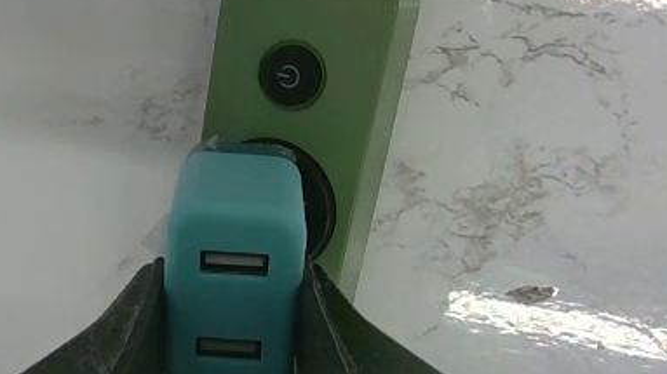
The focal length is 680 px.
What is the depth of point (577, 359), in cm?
20.0
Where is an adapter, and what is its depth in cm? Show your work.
Pixel: (235, 287)
Opposite edges: (165, 268), (301, 275)
Apparent size = √((301 - 165)² + (275 - 268)²) = 136 px
Real size ≈ 2.5 cm
Depth = focal length × real size / apparent size = 680 × 2.5 / 136 = 12.5 cm
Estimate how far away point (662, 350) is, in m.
0.19
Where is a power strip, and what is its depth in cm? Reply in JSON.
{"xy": [357, 61], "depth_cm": 15.8}
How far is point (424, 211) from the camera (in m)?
0.20
